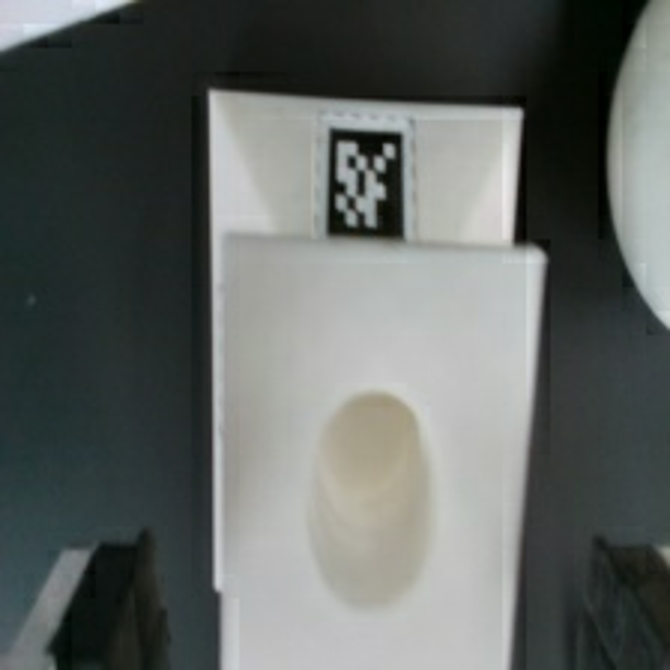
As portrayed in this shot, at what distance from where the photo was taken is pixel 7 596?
0.516ft

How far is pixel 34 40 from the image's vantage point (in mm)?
136

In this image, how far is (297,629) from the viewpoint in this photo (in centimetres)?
9.1

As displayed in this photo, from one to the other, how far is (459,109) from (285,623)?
95 millimetres

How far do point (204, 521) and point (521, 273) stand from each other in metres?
0.11

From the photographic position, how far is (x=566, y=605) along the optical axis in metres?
0.16

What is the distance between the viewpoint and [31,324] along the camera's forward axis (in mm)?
146

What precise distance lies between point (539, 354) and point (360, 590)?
0.280 ft

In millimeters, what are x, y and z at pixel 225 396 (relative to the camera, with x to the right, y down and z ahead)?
(-21, 7, 85)

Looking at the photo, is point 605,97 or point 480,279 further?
point 605,97

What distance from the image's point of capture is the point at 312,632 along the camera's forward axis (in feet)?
0.30

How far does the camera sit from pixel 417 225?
14.1 cm

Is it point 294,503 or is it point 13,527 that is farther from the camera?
point 13,527

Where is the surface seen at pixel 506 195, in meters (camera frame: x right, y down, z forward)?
(0.050, -0.023, 0.142)

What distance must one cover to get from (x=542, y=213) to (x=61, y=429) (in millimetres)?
155

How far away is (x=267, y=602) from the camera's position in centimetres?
9.0

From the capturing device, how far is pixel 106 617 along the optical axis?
6.9 centimetres

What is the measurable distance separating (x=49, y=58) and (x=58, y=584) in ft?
0.33

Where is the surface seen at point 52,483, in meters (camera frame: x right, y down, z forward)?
(-0.093, 0.028, 0.153)

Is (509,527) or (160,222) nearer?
(509,527)
